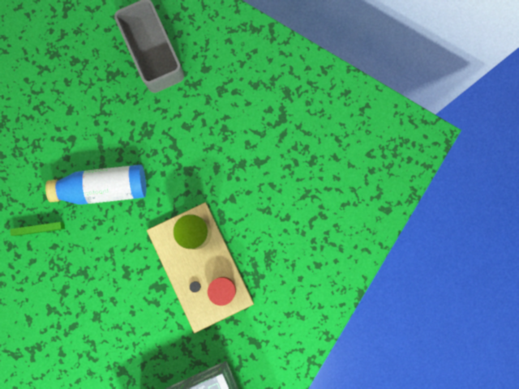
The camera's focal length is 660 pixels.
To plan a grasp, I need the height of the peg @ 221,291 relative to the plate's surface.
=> 4 centimeters
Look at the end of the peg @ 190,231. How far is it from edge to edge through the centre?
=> 5 centimeters
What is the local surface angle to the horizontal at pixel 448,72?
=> 90 degrees
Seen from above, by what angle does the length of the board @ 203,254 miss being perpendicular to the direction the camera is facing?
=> 64 degrees
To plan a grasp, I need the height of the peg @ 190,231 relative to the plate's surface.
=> 6 centimeters
